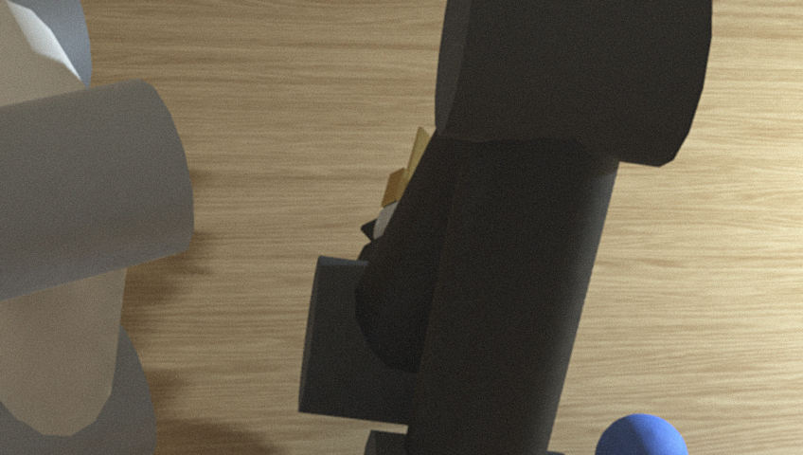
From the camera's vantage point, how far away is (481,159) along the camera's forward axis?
0.699 meters

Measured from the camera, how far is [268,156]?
3.929ft

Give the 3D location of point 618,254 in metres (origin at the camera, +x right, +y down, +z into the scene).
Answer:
(0.188, 0.023, 1.183)

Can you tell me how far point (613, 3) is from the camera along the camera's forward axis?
2.126ft

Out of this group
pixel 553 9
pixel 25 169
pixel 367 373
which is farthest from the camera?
pixel 367 373

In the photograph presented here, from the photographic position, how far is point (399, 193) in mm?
1059

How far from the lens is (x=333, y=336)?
0.873 meters

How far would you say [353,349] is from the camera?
875mm

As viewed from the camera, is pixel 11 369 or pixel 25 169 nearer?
pixel 25 169

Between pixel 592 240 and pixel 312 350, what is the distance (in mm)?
234

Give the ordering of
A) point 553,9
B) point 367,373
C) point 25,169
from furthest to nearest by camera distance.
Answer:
point 367,373 → point 553,9 → point 25,169

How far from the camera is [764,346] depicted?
44.62 inches

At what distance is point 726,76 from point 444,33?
0.742m

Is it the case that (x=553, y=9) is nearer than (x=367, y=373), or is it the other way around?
(x=553, y=9)

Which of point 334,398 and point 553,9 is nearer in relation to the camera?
point 553,9

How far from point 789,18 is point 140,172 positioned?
42.71 inches

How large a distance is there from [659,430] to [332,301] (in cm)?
25.9

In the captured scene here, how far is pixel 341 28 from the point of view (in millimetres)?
1349

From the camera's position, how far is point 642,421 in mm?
969

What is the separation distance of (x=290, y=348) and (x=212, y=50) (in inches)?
14.48

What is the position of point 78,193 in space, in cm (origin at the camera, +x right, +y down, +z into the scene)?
(-13.4, -1.4, 56.6)

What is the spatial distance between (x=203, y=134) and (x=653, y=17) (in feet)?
2.064

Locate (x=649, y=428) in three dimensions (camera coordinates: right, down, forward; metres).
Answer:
(0.174, 0.142, 0.962)
